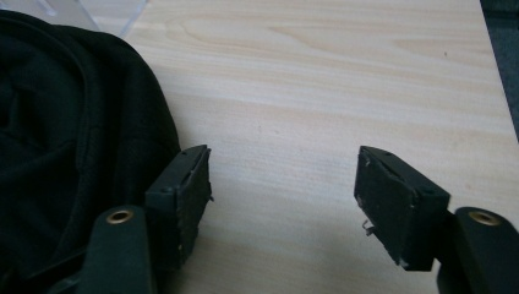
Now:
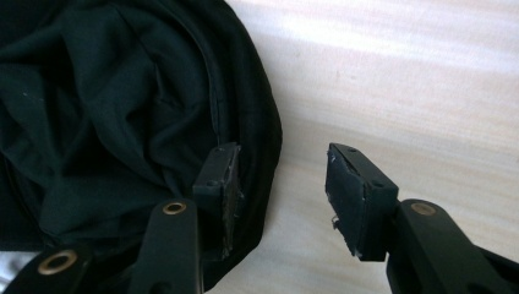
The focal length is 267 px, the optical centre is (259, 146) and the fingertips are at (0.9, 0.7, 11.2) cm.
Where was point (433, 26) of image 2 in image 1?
[349, 85]
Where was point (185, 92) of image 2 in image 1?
[55, 133]
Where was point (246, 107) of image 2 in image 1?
[129, 131]
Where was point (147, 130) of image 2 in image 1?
out of view
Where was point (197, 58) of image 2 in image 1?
[78, 86]
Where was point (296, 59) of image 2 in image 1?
[214, 115]
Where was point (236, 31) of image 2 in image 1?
[136, 63]
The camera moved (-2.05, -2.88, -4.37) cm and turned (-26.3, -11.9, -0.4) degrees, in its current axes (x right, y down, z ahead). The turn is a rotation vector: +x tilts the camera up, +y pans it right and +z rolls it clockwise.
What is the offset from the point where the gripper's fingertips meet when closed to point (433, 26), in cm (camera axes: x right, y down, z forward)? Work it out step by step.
In image 1: (349, 85)
Lens distortion: small
With the camera's turn undone = (349, 85) rotated by (26.3, 11.9, 0.4) degrees = (455, -90)
Disparity in y = -90 − 26 = -116 px
Pixels from centre = -90 − 146 = -236 px
Depth = (focal length × move down − pixels from centre × move ahead) ÷ disparity = (267 × (-2.88) − (-236) × (-4.37)) ÷ (-116) = (-768.96 − 1031.32) ÷ (-116) = -1800.28 ÷ (-116) = 15.5 cm
Right of the camera ≈ 10.3 cm
Down from the camera ≈ -7.1 cm
Offset = (right, down, depth) − fingertips = (10.3, -7.1, 15.5) − (0.9, 0.7, 11.2) = (9.4, -7.8, 4.3) cm
Between the fingers? no
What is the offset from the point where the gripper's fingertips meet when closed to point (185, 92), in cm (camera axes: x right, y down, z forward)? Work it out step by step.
In image 1: (55, 133)
Lens distortion: small
With the camera's turn undone = (55, 133) rotated by (26.3, 11.9, 0.4) degrees = (113, 7)
Disparity in y = 7 − 92 = -85 px
Pixels from centre = 7 − 146 = -139 px
Depth = (focal length × move down − pixels from centre × move ahead) ÷ disparity = (267 × (-2.88) − (-139) × (-4.37)) ÷ (-85) = (-768.96 − 607.43) ÷ (-85) = -1376.39 ÷ (-85) = 16.2 cm
Right of the camera = (x − centre x) × depth ÷ focal length = (185 − 259) × 16.2 ÷ 267 = -4.5 cm
Down from the camera = (y − centre y) × depth ÷ focal length = (92 − 146) × 16.2 ÷ 267 = -3.3 cm
Offset = (right, down, depth) − fingertips = (-4.5, -3.3, 16.2) − (0.9, 0.7, 11.2) = (-5.4, -4.0, 5.0) cm
Between the fingers? no
